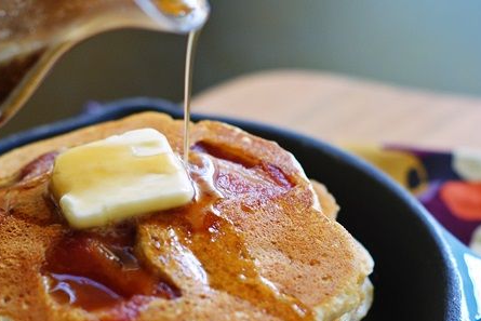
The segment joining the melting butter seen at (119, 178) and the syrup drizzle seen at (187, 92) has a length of 3.7cm.
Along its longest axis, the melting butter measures 3.3cm.
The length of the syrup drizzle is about 3.4cm.
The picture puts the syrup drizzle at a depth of 37.3cm.
